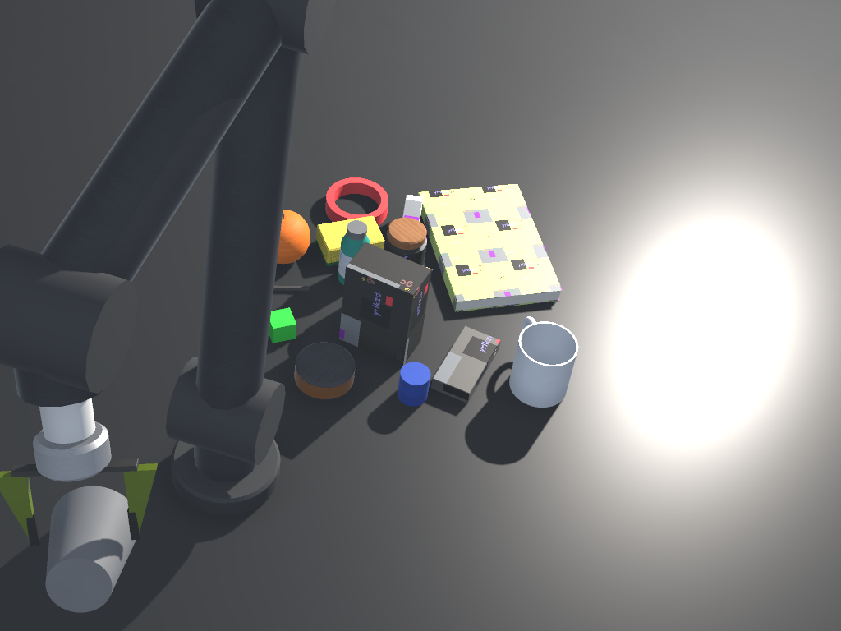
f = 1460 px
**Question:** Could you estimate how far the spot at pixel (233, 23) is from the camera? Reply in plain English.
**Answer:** The camera is 1.44 m from the spot at pixel (233, 23).

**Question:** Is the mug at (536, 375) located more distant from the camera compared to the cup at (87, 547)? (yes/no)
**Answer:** Yes

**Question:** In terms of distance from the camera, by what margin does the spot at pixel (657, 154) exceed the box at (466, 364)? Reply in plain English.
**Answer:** Looks like 0.41 m.

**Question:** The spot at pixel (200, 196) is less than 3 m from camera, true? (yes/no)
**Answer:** Yes

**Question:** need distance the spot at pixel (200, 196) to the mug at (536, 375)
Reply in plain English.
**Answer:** Roughly 0.64 m in a straight line.

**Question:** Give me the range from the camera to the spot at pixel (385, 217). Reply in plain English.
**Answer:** 2.32 m from the camera.

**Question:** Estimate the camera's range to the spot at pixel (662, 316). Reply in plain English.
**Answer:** It's roughly 2.24 m from the lens.

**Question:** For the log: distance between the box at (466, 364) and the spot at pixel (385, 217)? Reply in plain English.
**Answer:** My estimate is 0.34 m.

